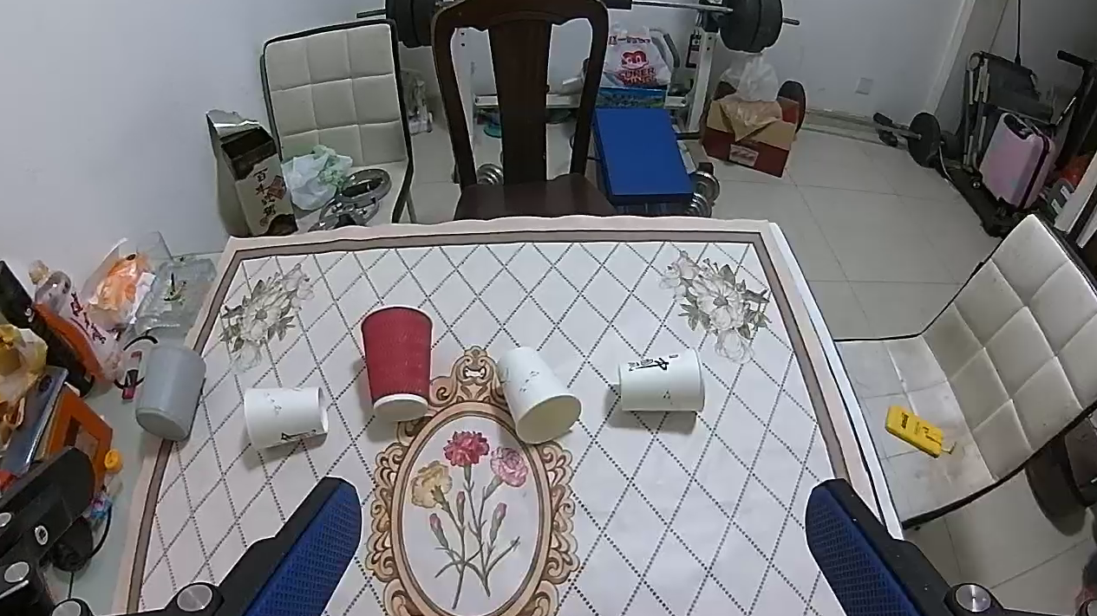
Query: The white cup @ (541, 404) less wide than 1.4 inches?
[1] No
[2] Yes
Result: [1] No
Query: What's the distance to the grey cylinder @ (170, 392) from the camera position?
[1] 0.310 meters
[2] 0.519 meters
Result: [2] 0.519 meters
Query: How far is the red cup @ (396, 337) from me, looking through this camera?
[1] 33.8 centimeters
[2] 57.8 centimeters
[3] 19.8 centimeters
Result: [2] 57.8 centimeters
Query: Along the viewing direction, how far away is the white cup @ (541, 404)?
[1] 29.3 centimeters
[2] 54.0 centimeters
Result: [2] 54.0 centimeters
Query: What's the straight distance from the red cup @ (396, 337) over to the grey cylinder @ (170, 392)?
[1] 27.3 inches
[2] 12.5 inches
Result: [2] 12.5 inches
